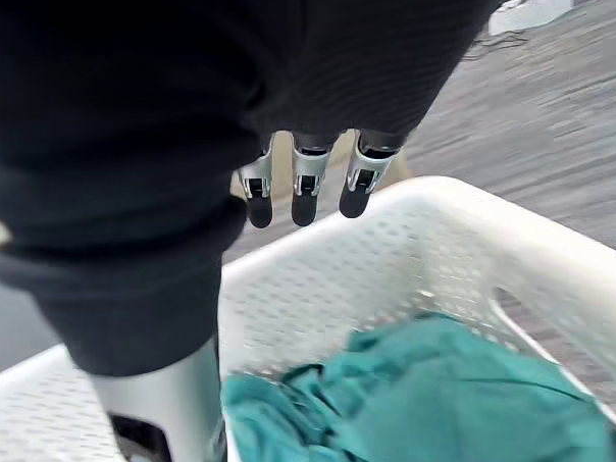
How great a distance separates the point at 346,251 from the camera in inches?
9.11

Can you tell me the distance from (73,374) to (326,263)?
224 mm

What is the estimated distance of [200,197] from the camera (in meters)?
0.054

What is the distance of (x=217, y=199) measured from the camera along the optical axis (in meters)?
0.057

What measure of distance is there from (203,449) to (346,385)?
6.90 inches

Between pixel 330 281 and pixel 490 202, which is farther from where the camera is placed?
pixel 330 281

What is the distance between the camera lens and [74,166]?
0.041m

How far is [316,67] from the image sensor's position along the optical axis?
0.064 meters

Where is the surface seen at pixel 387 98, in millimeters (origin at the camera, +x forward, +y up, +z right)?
(75, 31, 18)

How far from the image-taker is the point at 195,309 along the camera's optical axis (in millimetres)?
63

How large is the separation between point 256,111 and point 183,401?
0.065 m

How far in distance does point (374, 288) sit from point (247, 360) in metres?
0.124

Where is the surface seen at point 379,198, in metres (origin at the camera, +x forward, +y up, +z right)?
(0.222, 0.023, 0.051)

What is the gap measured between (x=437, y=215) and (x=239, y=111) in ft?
0.611

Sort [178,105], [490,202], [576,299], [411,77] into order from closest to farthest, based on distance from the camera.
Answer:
[178,105] → [411,77] → [576,299] → [490,202]

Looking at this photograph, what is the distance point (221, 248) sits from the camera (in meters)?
0.061

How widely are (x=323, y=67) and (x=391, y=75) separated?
0.015 meters

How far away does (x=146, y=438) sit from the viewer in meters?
0.069

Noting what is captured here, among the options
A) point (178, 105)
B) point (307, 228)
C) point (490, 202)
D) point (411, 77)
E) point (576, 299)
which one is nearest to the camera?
point (178, 105)

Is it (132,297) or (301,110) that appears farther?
(301,110)

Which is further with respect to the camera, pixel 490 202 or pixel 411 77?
pixel 490 202

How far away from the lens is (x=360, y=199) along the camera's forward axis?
0.164m

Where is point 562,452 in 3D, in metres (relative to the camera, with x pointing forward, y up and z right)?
(0.150, -0.111, 0.128)
